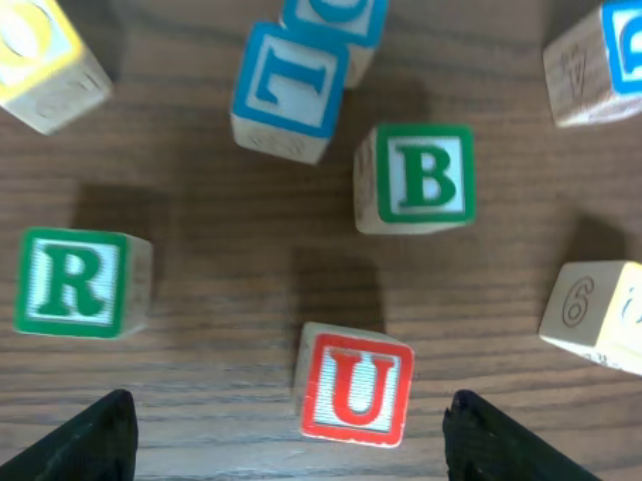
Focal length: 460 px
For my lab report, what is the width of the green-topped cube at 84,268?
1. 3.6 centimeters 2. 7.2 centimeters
1.
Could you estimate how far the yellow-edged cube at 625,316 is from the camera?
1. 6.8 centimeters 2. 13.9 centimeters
2.
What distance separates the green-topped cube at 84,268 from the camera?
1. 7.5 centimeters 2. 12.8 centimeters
2.
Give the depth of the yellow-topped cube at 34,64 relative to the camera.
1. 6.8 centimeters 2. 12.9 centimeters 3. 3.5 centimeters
2.
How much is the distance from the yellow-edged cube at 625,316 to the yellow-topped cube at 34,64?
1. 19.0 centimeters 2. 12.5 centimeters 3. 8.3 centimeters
1.
